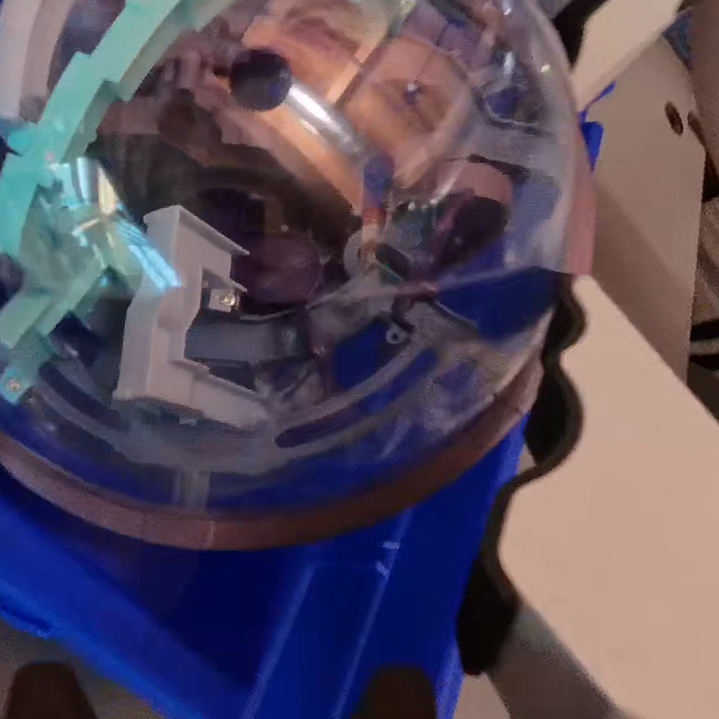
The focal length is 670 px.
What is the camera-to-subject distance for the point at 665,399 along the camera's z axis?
10.5cm

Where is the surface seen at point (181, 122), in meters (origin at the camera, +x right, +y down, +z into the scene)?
(-0.032, -0.042, 0.112)

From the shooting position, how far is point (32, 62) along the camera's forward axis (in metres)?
0.103

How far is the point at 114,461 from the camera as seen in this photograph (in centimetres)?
12.1

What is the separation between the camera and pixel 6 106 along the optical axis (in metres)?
0.103

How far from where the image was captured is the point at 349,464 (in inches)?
5.19

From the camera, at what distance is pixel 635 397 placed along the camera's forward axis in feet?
0.343

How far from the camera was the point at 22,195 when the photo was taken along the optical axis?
0.104 metres

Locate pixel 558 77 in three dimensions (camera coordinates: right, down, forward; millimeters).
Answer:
(37, -57, 141)

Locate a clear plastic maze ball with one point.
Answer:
(240, 181)

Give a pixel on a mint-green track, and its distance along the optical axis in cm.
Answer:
(83,99), 10.3 cm

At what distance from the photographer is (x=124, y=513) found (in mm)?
128
